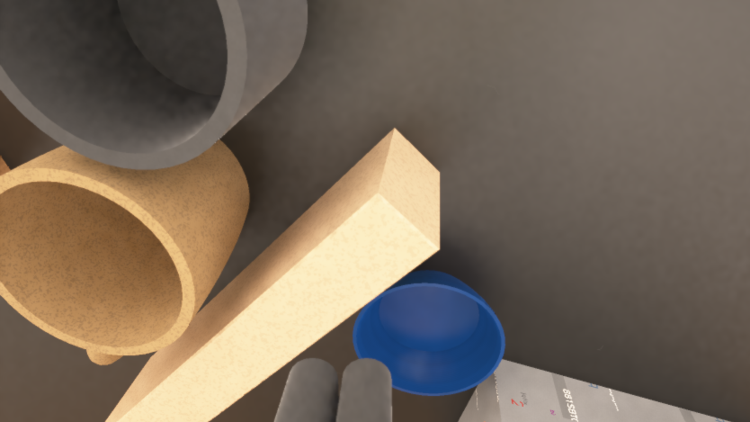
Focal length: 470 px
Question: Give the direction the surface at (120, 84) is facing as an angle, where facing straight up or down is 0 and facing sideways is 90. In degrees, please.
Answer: approx. 89°

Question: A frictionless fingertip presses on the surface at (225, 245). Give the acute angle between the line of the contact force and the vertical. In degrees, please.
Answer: approx. 87°

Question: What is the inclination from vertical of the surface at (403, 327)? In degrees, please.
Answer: approx. 90°

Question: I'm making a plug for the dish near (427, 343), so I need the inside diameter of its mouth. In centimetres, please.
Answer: approx. 6 cm

